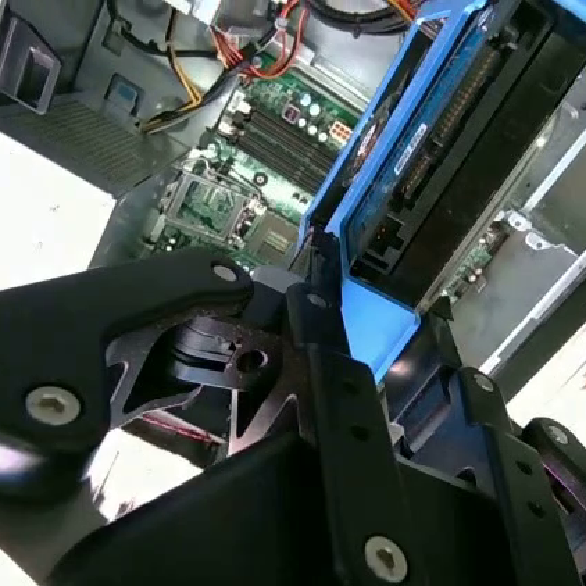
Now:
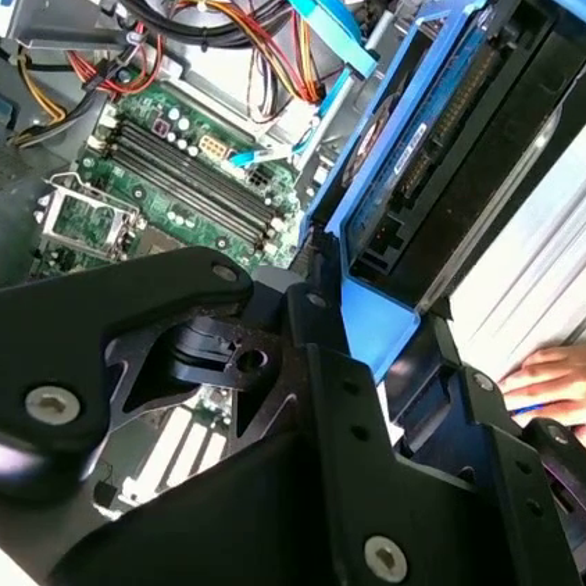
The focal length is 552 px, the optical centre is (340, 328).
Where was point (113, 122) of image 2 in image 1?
[247, 108]
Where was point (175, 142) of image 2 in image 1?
[305, 128]
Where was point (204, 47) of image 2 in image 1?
[356, 34]
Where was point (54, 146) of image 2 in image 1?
[176, 132]
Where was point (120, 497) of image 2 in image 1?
hidden
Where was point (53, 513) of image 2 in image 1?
on the gripper
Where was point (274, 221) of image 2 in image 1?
hidden
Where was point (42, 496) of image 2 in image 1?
on the gripper
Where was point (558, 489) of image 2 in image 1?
on the gripper
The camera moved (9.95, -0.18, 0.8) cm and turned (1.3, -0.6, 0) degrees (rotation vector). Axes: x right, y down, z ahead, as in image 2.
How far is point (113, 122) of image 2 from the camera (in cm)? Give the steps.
Match in image 1: (247, 108)
Lens distortion: small
Without the rotation = (247, 108) rotated by (-1.3, 0.6, 0) degrees = (254, 123)
Shift in x = 254 - 113 = 141 px
Pixels from centre = 254 - 340 = -86 px
Depth = (focal length * move right - pixels from centre * move ahead) / shift = (552 * 9.95 - (-86) * 0.8) / 141 = (5492.4 - (-68.8)) / 141 = 5561.2 / 141 = 39.4 cm
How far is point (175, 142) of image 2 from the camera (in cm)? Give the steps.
Match in image 1: (305, 128)
Lens distortion: small
Without the rotation = (305, 128) rotated by (-1.3, 0.6, 0) degrees = (311, 142)
Shift in x = 311 - 175 = 136 px
Pixels from centre = 311 - 340 = -29 px
Depth = (focal length * move right - pixels from centre * move ahead) / shift = (552 * 9.95 - (-29) * 0.8) / 136 = (5492.4 - (-23.2)) / 136 = 5515.6 / 136 = 40.6 cm
